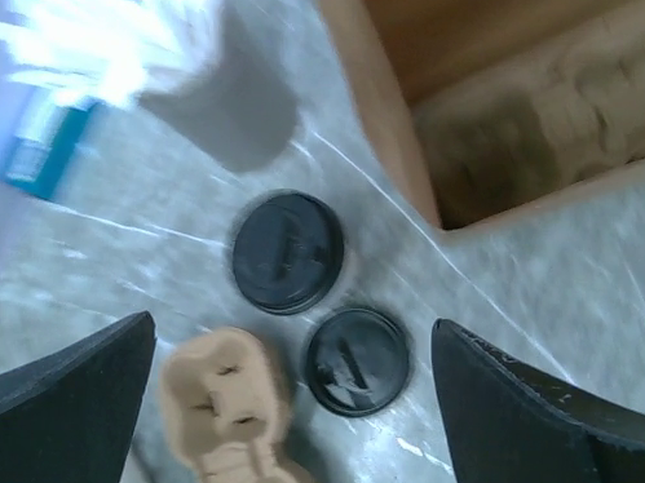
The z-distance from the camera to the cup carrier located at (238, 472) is 0.378 meters.
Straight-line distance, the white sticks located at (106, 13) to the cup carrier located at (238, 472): 0.335 meters.
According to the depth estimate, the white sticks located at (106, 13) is 0.325 meters from the camera.
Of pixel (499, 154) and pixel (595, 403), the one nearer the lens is pixel (595, 403).
